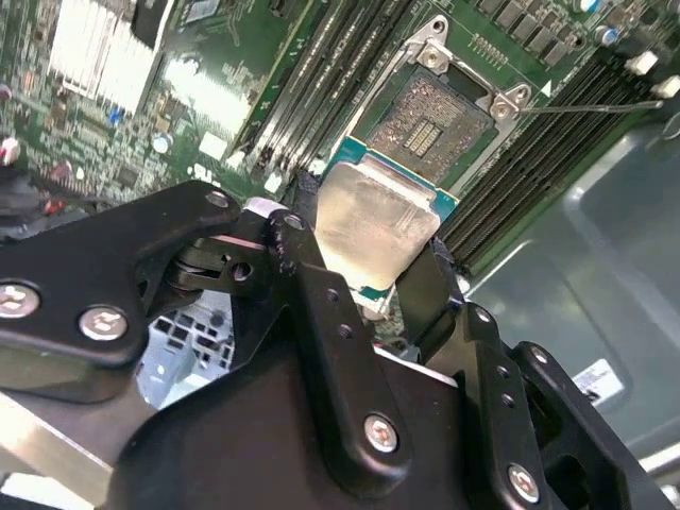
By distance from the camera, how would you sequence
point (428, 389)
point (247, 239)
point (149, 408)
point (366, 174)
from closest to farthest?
point (149, 408) < point (428, 389) < point (247, 239) < point (366, 174)

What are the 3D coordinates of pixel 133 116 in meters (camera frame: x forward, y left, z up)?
(0.227, 0.111, 0.074)

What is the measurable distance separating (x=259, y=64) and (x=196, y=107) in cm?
4.2

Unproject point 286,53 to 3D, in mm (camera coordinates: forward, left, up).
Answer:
(182, 22, 86)

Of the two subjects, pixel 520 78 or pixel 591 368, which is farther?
pixel 520 78

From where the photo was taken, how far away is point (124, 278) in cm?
6.9

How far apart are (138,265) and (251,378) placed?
2.9 cm

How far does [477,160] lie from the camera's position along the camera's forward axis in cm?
23.5

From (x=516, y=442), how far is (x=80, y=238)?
0.278 feet

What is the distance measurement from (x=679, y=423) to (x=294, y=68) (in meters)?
0.214

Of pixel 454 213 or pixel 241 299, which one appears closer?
pixel 241 299

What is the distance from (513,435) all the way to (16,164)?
29.0 cm

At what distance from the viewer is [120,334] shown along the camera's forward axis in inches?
2.38

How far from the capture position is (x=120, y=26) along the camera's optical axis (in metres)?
0.196

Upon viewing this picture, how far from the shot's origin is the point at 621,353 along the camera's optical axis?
176 mm

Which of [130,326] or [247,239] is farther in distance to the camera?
[247,239]

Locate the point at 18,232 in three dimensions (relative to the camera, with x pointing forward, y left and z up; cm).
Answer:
(25.1, 19.3, 1.3)

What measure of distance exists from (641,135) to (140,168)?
27.8 cm

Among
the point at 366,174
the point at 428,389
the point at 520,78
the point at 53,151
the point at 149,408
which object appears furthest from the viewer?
the point at 53,151

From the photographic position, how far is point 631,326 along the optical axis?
17.7 cm

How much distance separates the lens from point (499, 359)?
0.098 metres

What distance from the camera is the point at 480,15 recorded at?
19.6 cm

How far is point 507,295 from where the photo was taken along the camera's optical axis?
252mm
